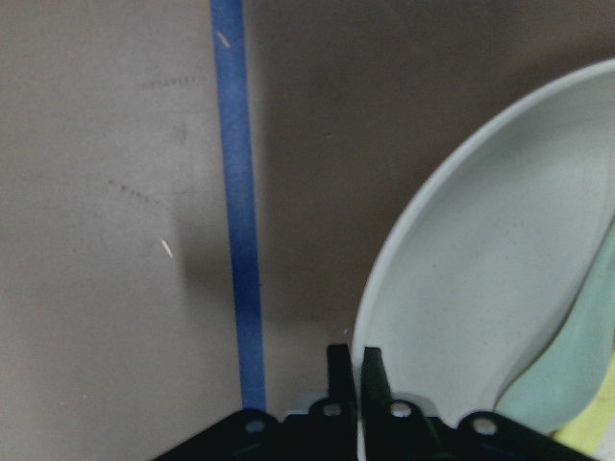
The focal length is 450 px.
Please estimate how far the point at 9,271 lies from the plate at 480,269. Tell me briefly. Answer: That's roughly 17.9cm.
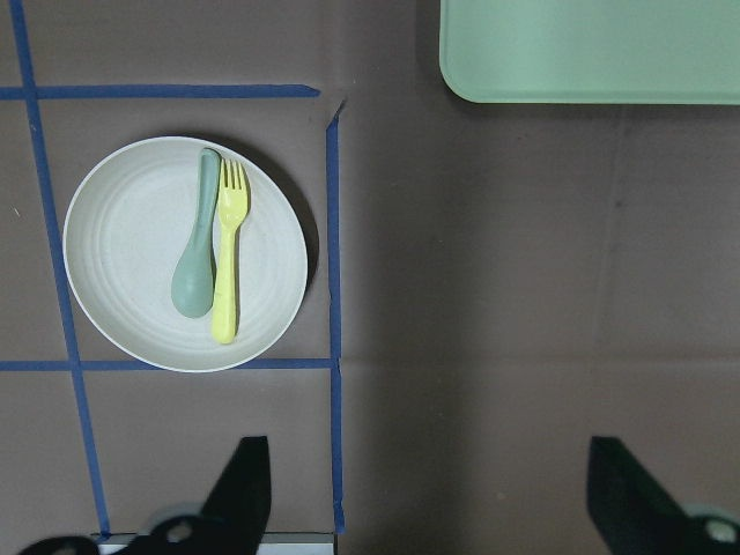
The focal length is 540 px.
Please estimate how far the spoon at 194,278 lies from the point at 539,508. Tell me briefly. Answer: That's roughly 41.1cm.
